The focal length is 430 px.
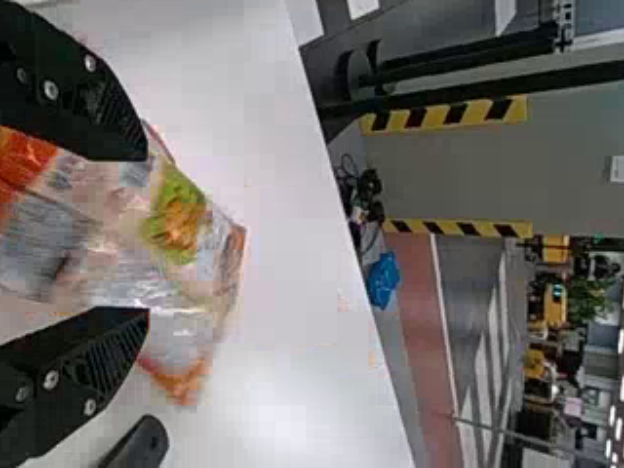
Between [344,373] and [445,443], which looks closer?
[344,373]

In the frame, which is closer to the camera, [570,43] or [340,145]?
[340,145]

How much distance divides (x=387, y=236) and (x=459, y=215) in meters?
0.51

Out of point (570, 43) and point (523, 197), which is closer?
point (523, 197)

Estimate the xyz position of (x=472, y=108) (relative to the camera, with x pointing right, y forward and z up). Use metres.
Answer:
(0.740, 1.991, 0.583)

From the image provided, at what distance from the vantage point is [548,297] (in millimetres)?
8568

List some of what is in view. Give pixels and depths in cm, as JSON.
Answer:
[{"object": "grey wall", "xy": [552, 170], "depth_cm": 196.5}]

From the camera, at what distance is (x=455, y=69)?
1957 millimetres

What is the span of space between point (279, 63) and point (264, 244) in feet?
0.66

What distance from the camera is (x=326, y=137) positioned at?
2003mm

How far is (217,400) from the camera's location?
428mm

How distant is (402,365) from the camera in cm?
306.9

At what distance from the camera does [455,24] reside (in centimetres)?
387.9

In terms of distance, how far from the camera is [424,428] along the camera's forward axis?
359.6cm

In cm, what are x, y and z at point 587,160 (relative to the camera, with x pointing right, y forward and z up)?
(119.0, 188.5, 31.7)

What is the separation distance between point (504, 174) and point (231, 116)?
1.96 metres

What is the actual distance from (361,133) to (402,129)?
0.22 meters

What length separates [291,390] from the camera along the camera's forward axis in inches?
21.30
